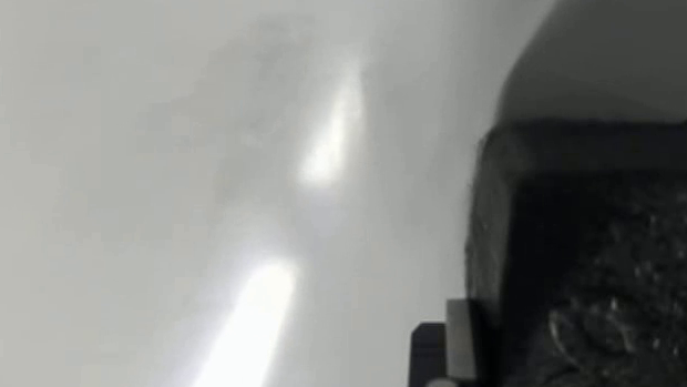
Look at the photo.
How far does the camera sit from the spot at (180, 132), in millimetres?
179 mm

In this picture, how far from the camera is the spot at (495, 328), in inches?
5.6 in

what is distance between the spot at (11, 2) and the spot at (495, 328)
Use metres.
0.118 m

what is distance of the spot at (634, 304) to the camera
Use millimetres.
137 mm

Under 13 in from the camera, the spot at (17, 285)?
yes

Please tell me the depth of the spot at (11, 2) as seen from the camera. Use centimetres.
16.8 cm

